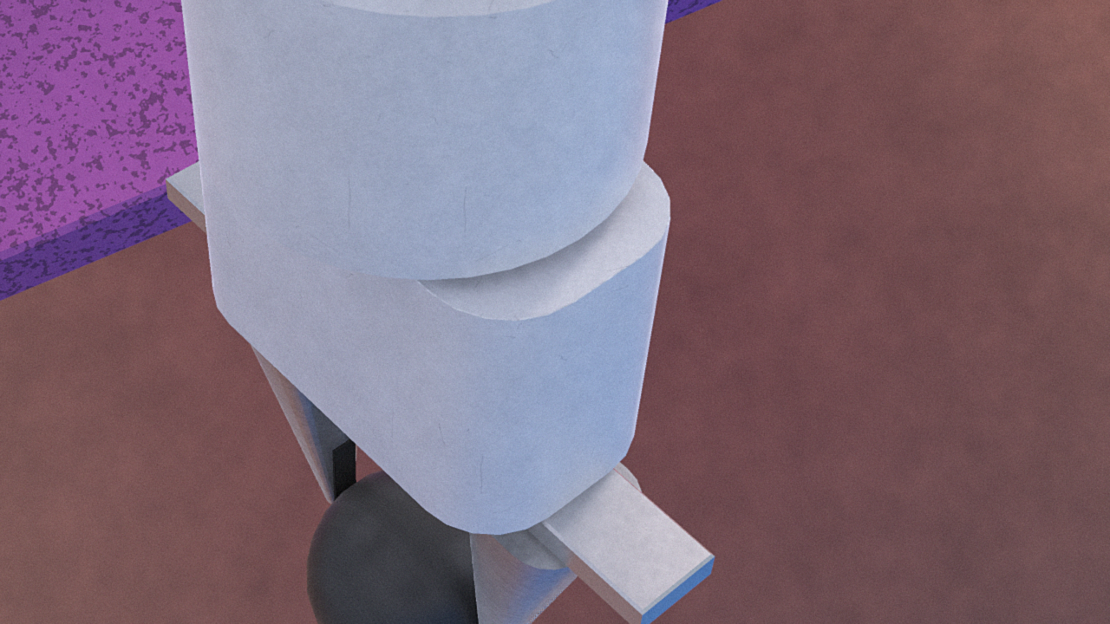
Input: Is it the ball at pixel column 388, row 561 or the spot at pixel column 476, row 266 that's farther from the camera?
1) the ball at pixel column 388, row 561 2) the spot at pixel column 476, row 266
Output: 1
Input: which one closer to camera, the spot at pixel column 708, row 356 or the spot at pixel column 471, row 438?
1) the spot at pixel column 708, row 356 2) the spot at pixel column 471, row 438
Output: 2
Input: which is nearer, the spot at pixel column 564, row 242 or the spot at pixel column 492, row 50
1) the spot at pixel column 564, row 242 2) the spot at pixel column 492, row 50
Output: 2
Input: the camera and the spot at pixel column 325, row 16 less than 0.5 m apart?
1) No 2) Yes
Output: 2
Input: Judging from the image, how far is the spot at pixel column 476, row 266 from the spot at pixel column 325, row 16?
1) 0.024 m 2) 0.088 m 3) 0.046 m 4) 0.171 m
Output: 3
